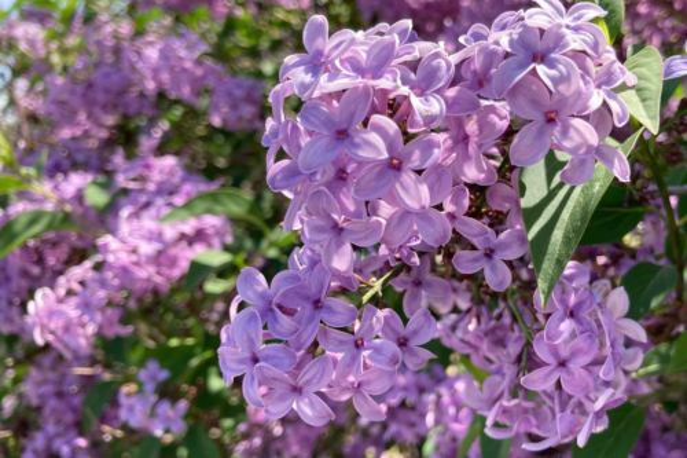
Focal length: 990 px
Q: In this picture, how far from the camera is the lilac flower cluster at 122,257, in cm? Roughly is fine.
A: Maybe 35 cm.
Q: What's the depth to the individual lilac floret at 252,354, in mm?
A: About 184 mm.
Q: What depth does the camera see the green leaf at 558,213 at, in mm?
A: Around 185 mm.
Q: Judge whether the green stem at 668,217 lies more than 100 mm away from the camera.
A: Yes
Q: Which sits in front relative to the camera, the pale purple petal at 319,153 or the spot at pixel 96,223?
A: The pale purple petal at 319,153 is nearer the lens.
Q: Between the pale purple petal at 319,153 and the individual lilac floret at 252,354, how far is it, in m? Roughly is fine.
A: The distance is about 0.04 m.
